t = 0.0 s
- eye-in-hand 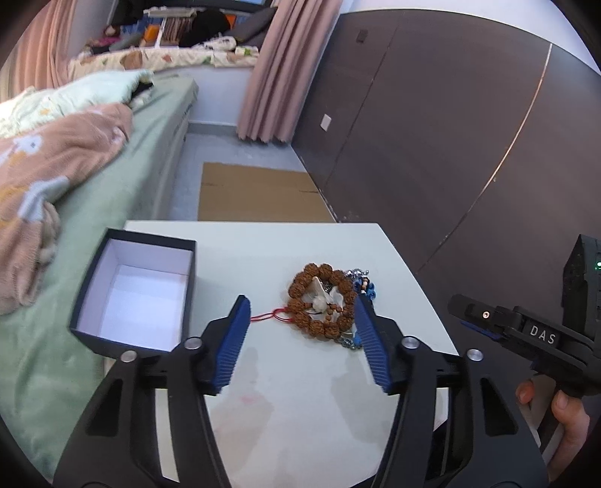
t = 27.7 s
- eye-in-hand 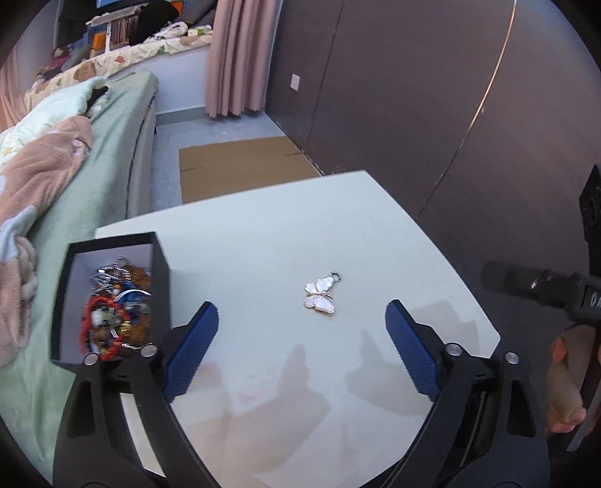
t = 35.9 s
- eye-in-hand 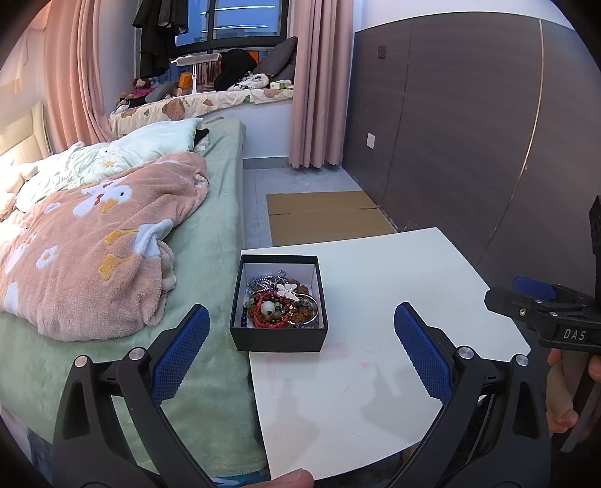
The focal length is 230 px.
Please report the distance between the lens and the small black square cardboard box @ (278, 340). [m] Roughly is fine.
about 0.24 m

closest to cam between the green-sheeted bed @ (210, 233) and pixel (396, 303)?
pixel (396, 303)

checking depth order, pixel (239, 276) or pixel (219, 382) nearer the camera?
pixel (219, 382)

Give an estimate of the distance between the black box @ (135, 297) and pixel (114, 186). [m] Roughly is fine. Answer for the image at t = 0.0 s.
about 0.25 m

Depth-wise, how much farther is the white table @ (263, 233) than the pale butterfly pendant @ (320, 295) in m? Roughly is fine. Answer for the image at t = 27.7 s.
about 0.04 m

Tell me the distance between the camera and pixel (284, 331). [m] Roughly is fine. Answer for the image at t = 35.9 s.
about 0.23 m

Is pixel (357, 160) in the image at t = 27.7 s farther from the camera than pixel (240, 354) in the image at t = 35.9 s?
yes

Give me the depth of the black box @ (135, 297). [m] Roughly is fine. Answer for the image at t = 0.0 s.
about 0.20 m

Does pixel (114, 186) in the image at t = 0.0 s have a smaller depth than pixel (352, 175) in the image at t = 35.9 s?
yes

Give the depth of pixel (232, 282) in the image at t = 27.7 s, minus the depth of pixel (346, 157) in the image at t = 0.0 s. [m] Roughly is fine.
-0.91 m

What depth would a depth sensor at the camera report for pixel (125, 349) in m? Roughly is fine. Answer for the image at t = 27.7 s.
about 0.13 m

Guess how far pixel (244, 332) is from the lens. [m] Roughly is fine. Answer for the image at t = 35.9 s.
about 0.23 m

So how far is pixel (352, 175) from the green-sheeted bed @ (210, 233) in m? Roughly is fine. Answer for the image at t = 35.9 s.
about 1.50 m

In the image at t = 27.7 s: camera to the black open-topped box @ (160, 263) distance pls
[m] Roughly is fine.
about 0.18 m

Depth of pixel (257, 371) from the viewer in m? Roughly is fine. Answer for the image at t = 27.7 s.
about 0.17 m

